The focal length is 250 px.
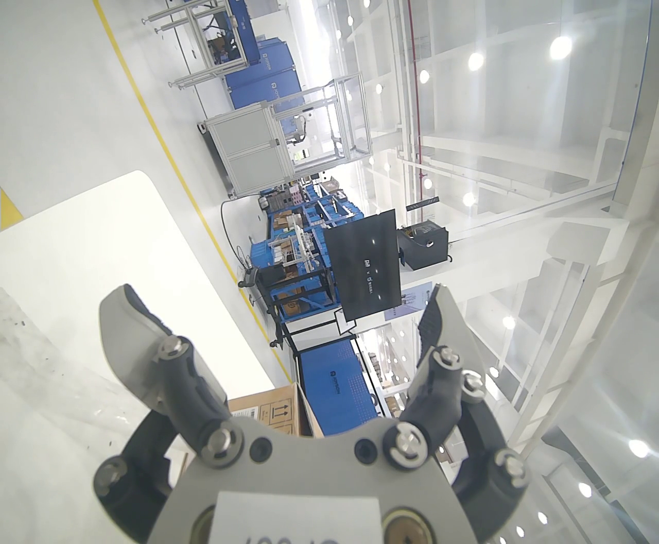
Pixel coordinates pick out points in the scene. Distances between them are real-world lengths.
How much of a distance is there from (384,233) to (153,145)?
7.375ft

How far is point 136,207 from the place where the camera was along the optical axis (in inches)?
14.75

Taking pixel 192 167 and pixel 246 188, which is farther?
pixel 246 188

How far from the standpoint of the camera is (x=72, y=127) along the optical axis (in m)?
1.077

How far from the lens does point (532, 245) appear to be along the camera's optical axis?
352.9 cm

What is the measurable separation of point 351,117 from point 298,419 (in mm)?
4025

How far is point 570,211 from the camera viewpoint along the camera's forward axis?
298.4cm

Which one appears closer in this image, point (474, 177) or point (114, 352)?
point (114, 352)

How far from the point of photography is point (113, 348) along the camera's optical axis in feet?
0.253

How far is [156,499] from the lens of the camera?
62 mm

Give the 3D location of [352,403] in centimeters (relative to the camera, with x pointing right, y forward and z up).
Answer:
(51.1, 334.7, -174.2)

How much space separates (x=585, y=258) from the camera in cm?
294.3

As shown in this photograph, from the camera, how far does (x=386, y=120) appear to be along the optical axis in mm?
5147

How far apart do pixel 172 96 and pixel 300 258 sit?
2.201 metres

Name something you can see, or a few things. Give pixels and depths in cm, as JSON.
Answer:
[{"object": "white label", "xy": [293, 515], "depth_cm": 4.6}]

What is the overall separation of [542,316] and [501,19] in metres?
4.304

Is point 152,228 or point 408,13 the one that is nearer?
point 152,228

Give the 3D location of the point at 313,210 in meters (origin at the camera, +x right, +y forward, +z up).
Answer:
(-0.026, 4.685, 1.251)
